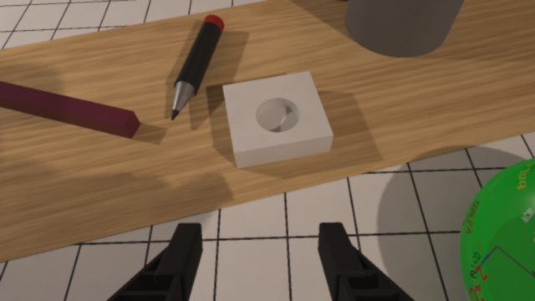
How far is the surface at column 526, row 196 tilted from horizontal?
~37 degrees
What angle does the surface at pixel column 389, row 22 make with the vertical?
~0 degrees
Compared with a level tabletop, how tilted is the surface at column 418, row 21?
~90 degrees
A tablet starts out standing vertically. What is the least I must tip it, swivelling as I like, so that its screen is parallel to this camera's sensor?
~57 degrees
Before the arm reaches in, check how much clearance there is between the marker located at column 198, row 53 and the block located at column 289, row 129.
~0.9 in
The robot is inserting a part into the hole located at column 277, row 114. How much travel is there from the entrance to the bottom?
~0.4 in
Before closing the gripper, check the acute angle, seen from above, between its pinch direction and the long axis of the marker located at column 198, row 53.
~78 degrees
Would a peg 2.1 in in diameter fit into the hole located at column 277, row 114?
no
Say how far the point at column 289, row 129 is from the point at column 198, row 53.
~4.0 in
